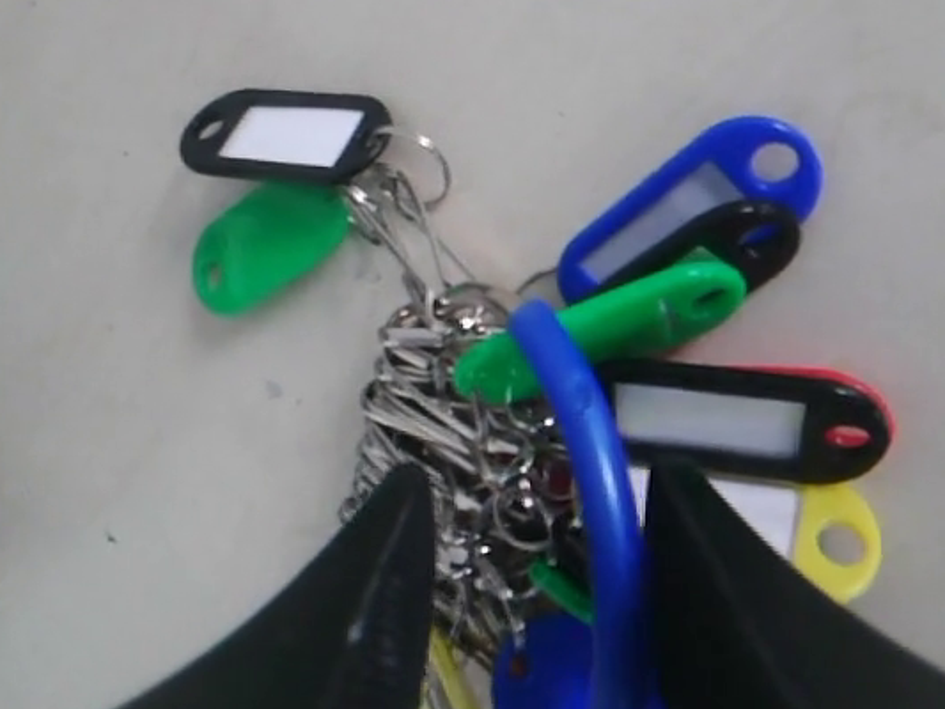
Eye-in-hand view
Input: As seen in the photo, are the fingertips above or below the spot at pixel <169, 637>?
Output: above
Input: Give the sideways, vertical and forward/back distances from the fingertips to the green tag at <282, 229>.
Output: left by 52 mm, then up by 21 mm, then forward by 74 mm
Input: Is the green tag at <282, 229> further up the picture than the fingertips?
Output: yes
